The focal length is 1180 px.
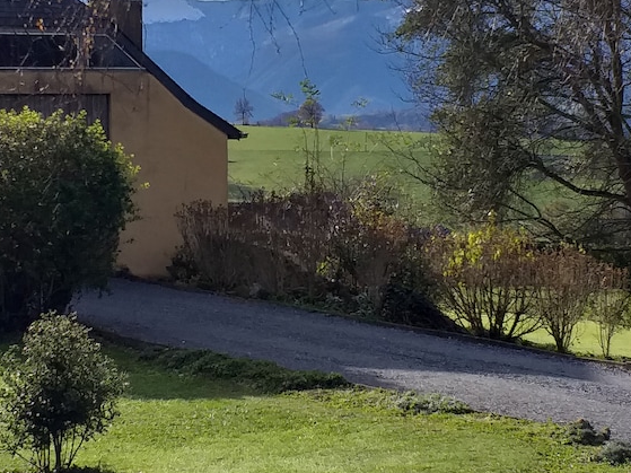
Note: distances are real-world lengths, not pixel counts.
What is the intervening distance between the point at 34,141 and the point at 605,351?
8.58 meters

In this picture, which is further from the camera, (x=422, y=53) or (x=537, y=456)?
(x=422, y=53)

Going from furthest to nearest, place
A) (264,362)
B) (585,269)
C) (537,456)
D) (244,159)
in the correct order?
1. (244,159)
2. (585,269)
3. (264,362)
4. (537,456)

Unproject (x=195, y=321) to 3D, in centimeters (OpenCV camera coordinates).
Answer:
(-181, 127, 1793)

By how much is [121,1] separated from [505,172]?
1369 cm

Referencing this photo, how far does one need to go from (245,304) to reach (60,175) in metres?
5.71

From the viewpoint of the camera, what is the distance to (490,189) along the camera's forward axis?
2047 cm

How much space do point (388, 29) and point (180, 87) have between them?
4739 mm

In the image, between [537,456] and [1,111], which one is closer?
[537,456]

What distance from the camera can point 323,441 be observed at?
993 cm

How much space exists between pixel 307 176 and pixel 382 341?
919 centimetres

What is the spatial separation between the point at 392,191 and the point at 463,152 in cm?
317

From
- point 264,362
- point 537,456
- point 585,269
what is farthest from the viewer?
point 585,269

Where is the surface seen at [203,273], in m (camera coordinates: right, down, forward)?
(-2.11, 0.70, 22.28)

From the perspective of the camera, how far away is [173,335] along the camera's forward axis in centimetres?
1641

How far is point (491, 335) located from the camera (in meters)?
17.6

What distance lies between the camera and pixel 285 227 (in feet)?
69.3

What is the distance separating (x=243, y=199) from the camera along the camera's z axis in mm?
27029

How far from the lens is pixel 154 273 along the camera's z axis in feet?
76.7

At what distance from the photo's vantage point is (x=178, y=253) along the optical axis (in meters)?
23.2

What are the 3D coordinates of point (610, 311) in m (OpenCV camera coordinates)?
(4.10, 1.02, 16.93)

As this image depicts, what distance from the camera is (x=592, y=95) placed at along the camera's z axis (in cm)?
1732
